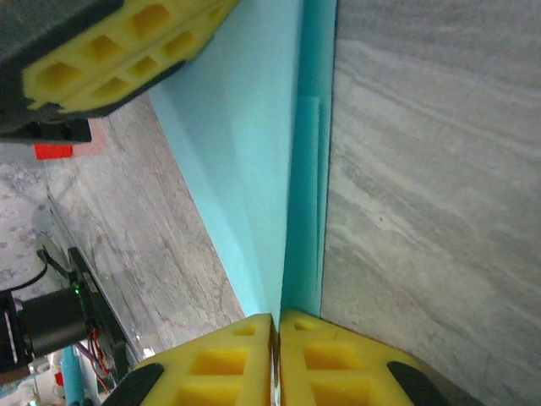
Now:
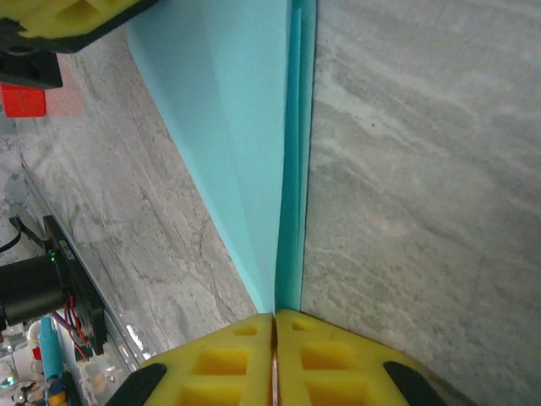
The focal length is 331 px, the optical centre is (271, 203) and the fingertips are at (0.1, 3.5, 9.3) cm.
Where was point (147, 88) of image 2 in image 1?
[169, 150]
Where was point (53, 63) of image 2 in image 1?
[84, 124]
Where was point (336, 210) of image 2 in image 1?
[349, 289]
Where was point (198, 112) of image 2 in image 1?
[217, 181]
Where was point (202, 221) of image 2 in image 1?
[222, 277]
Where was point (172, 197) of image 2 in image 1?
[193, 251]
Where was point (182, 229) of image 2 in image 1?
[202, 282]
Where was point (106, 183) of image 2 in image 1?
[129, 227]
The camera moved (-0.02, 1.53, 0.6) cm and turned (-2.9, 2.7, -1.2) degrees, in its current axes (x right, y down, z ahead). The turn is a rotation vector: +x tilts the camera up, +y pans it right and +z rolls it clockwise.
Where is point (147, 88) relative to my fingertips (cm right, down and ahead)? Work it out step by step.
In image 1: (169, 150)
Lens distortion: small
With the camera's turn undone = (169, 150) rotated by (2.9, -2.7, 1.2) degrees = (152, 129)
Shift in y = 129 − 88 = 41 px
Pixels from centre = 129 − 203 = -74 px
Depth = (focal length × move down − pixels from centre × move ahead) / shift = (331 × 1.53 − (-74) × 0.6) / 41 = (506.43 − (-44.4)) / 41 = 550.83 / 41 = 13.4 cm
Right of the camera = (x − centre x) × depth / focal length = (147 − 271) × 13.4 / 331 = -5.0 cm
Down from the camera = (y − centre y) × depth / focal length = (88 − 203) × 13.4 / 331 = -4.7 cm
From the fingertips = (right, down, depth) − fingertips = (-5.0, -4.7, 13.4) − (0.1, 3.5, 9.3) = (-5.1, -8.2, 4.1) cm
Between the fingers? no
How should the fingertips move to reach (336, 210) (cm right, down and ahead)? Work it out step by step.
In image 1: (349, 289)
Lens distortion: small
With the camera's turn undone = (349, 289) rotated by (2.9, -2.7, 1.2) degrees = (330, 272)
Shift in y = 272 − 210 = 62 px
Pixels from centre = 272 − 203 = 69 px
Depth = (focal length × move down − pixels from centre × move ahead) / shift = (331 × 1.53 − 69 × 0.6) / 62 = (506.43 − 41.4) / 62 = 465.03 / 62 = 7.5 cm
Right of the camera = (x − centre x) × depth / focal length = (336 − 271) × 7.5 / 331 = 1.5 cm
Down from the camera = (y − centre y) × depth / focal length = (210 − 203) × 7.5 / 331 = 0.2 cm
From the fingertips = (right, down, depth) − fingertips = (1.5, 0.2, 7.5) − (0.1, 3.5, 9.3) = (1.4, -3.3, -1.8) cm
Between the fingers? no
